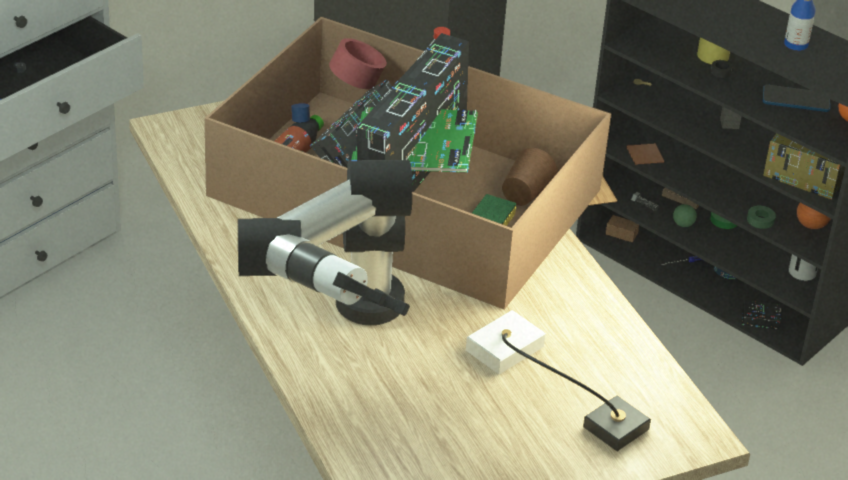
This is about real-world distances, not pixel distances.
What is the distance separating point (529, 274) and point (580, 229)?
161.1cm

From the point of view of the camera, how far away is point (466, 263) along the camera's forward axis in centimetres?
320.6

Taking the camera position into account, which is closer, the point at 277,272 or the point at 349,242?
the point at 277,272

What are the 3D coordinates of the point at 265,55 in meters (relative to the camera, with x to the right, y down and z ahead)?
(-0.458, -0.533, 5.501)

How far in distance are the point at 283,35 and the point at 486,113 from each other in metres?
2.16

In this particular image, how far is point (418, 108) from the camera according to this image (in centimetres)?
328.5

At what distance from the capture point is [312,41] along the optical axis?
11.798 feet

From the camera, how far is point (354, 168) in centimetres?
295.2

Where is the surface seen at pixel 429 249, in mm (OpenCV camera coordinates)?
(9, 16, 3230)

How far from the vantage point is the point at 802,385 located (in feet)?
14.78

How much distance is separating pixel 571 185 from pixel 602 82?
52.00 inches

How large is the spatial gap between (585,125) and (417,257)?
0.42m

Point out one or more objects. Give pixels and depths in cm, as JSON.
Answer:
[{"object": "cap", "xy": [300, 112], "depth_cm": 351.5}]

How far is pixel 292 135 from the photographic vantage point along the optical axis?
137.29 inches

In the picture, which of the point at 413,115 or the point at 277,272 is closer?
the point at 277,272

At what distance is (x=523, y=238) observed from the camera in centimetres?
318.3

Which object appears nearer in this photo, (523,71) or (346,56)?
(346,56)

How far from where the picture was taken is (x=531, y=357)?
2.93 metres
